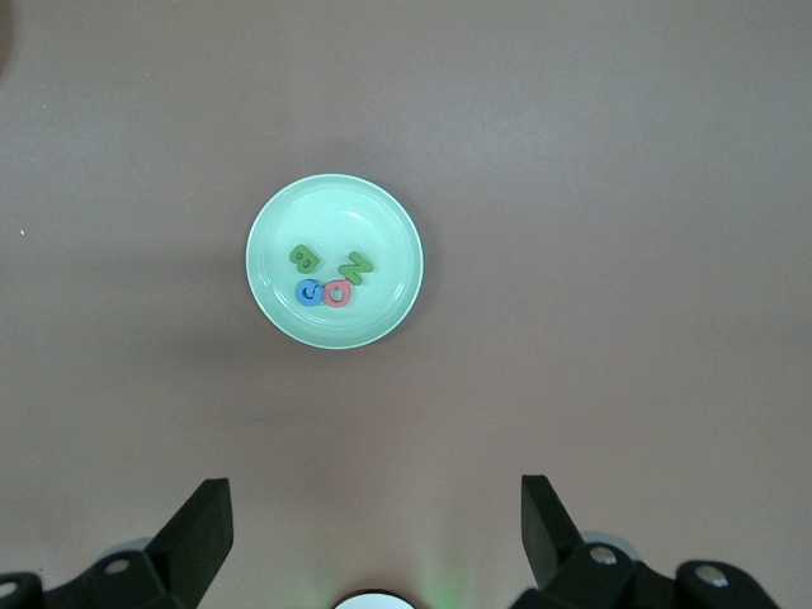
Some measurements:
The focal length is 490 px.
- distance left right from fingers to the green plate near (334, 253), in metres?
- 0.071 m to the left
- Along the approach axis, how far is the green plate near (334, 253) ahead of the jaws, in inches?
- Approximately 16.3 in
